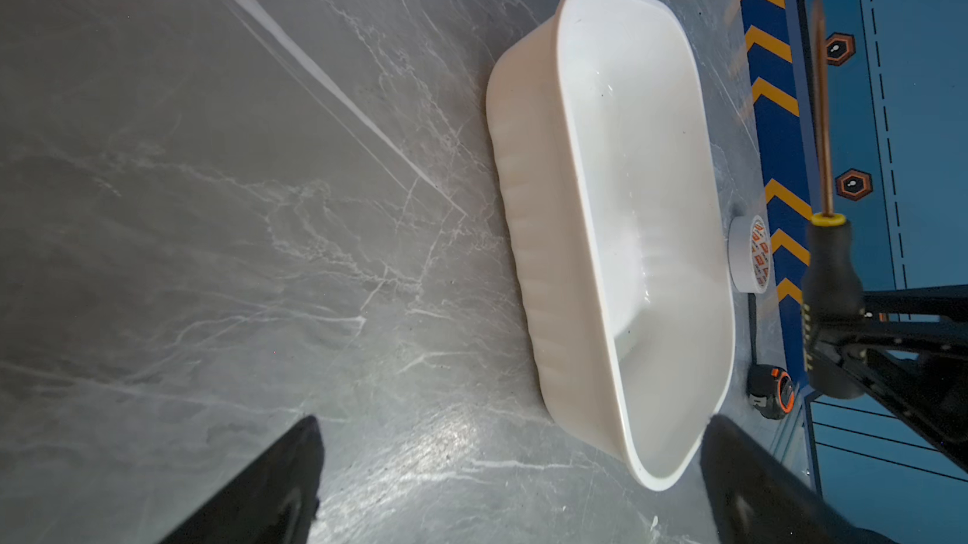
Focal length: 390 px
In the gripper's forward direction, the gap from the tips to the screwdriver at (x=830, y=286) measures 10.4cm.
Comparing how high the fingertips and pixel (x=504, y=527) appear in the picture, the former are higher.
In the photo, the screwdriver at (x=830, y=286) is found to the right of the gripper.
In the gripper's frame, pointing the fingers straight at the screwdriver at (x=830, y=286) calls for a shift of 16.5cm right and 3.5cm down.
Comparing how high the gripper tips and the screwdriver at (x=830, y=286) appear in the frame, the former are lower.
